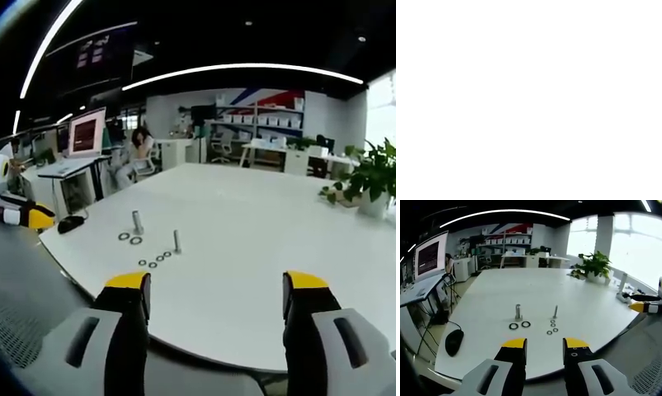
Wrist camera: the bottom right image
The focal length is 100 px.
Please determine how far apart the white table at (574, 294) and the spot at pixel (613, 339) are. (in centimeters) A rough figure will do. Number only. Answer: 41
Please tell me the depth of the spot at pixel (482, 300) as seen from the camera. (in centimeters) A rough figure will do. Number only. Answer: 49
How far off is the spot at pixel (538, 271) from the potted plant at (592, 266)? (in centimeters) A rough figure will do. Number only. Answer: 61
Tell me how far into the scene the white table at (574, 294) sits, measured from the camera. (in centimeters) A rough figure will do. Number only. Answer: 61
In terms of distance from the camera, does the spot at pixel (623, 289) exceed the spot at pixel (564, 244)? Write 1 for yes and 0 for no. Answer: 0
